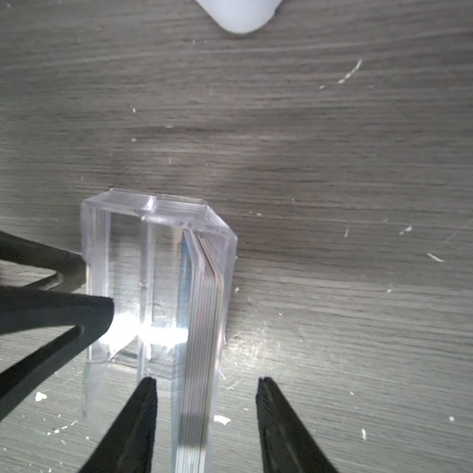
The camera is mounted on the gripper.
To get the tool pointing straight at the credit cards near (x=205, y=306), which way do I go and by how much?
Left 0.3 cm, up 3.3 cm.
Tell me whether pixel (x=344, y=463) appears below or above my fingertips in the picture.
Below.
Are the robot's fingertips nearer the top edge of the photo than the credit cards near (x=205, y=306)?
No.
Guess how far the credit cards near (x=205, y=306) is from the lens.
8.3 cm.
